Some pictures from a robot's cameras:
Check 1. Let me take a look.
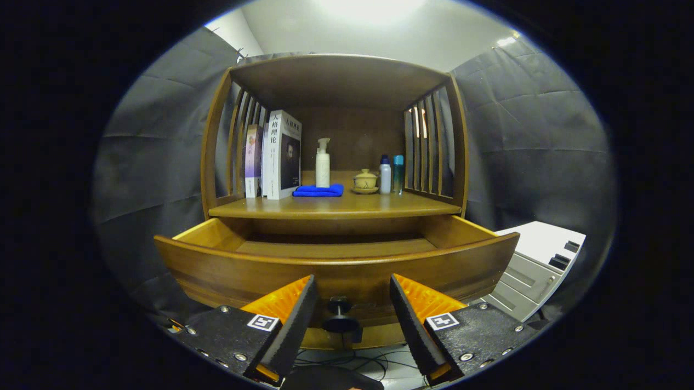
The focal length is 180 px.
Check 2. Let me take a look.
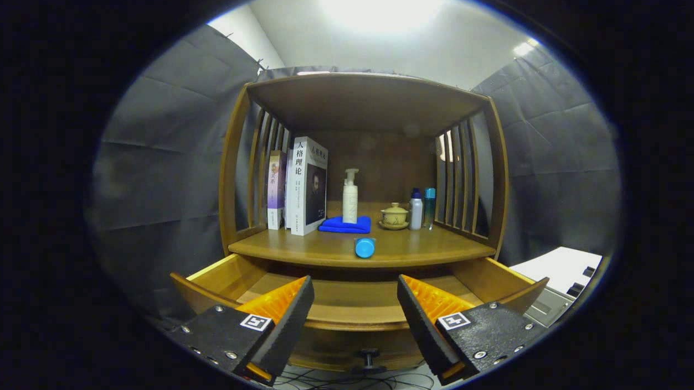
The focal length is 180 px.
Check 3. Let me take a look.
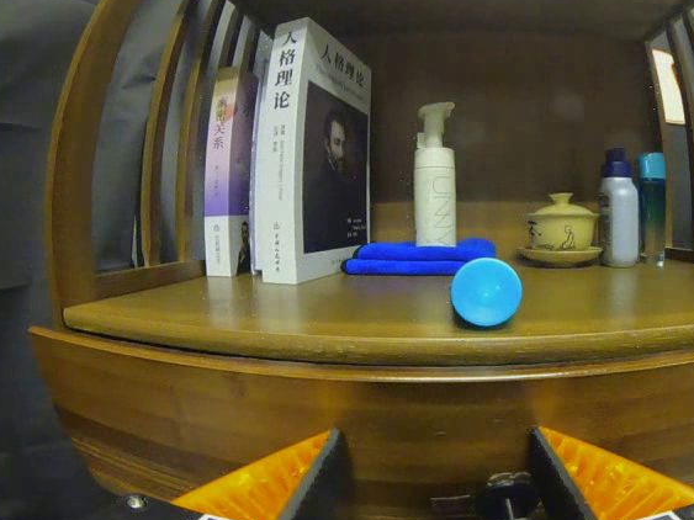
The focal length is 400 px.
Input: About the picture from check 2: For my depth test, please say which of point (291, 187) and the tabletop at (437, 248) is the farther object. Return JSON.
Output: {"estimate": "point (291, 187)"}
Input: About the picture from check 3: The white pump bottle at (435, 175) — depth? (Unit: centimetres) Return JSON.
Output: {"estimate_cm": 40.0}
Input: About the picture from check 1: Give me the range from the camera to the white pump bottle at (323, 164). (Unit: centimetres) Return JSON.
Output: {"estimate_cm": 54.7}
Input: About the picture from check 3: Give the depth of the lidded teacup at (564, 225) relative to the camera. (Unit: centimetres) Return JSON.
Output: {"estimate_cm": 35.5}
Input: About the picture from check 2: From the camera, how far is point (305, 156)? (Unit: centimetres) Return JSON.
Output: {"estimate_cm": 42.4}
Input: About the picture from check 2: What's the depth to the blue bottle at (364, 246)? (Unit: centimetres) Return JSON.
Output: {"estimate_cm": 28.3}
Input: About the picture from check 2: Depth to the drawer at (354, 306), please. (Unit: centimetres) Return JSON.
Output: {"estimate_cm": 27.8}
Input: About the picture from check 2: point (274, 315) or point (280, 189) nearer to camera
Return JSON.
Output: {"estimate": "point (274, 315)"}
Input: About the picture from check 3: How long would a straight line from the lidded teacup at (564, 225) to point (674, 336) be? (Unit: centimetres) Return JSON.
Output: {"estimate_cm": 24.7}
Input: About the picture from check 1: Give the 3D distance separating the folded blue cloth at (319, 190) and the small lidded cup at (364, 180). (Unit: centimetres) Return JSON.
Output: {"estimate_cm": 14.7}
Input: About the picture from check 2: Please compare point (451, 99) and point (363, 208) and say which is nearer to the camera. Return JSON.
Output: {"estimate": "point (451, 99)"}
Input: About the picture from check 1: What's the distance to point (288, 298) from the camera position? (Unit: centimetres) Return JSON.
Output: {"estimate_cm": 10.0}
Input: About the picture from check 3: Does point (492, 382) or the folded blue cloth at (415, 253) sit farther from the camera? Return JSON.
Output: {"estimate": "folded blue cloth at (415, 253)"}
